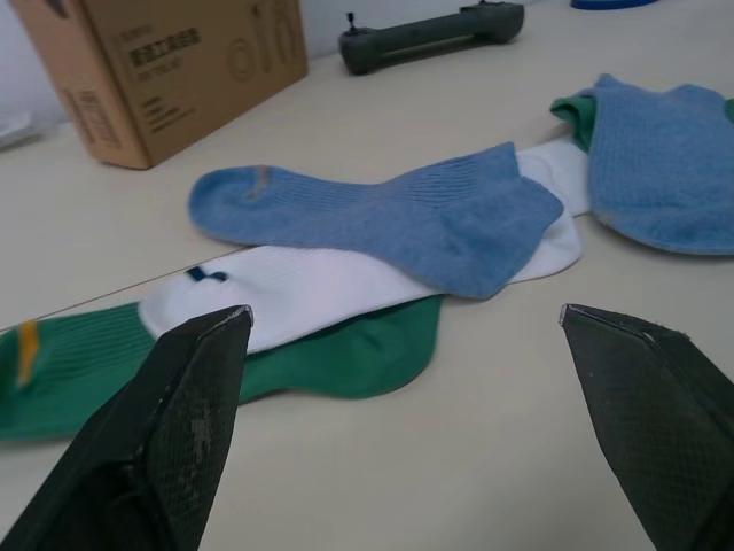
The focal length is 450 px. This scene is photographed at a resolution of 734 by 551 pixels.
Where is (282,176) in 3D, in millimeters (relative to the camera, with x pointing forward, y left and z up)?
(309, 56, 65)

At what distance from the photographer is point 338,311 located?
0.657 feet

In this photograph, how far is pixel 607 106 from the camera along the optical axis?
11.00 inches

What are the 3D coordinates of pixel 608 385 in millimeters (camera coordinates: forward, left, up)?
(82, -44, -20)

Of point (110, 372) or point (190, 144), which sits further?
point (190, 144)

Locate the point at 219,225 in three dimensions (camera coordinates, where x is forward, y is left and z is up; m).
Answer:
(0.278, 0.088, 0.029)

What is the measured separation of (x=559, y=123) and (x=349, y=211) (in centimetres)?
18.4

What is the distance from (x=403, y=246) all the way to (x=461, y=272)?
30 mm

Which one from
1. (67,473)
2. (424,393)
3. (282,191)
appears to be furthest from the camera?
(282,191)

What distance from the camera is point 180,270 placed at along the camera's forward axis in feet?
0.855

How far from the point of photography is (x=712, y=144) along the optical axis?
10.08 inches

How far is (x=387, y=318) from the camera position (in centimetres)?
19.8

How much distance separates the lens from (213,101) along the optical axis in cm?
42.6

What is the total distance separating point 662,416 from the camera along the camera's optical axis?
6.7 centimetres

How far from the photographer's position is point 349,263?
223mm

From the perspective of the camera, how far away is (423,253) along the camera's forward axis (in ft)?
0.681

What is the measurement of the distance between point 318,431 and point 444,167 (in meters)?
0.161

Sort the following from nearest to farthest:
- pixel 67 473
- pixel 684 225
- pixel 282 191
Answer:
pixel 67 473, pixel 684 225, pixel 282 191

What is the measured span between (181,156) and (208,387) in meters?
0.371

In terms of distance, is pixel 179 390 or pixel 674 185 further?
pixel 674 185

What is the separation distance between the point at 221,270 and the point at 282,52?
13.72 inches

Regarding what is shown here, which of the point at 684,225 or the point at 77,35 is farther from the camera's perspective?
the point at 77,35

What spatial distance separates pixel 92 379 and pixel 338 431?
0.110 m
